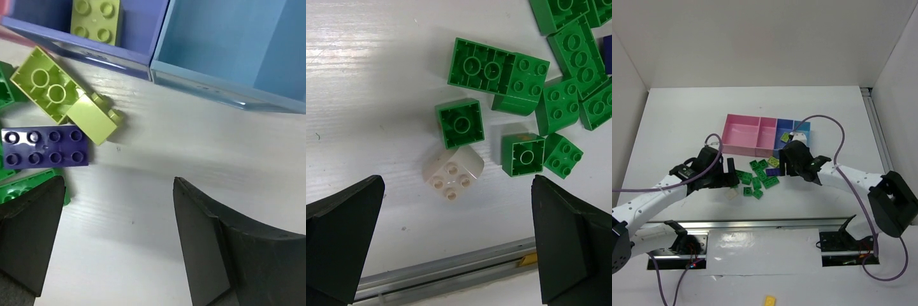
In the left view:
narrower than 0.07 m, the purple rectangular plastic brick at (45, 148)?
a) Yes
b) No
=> a
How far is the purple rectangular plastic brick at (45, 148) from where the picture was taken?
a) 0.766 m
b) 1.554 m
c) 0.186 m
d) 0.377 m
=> c
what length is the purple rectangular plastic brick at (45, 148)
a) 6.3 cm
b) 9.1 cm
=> a
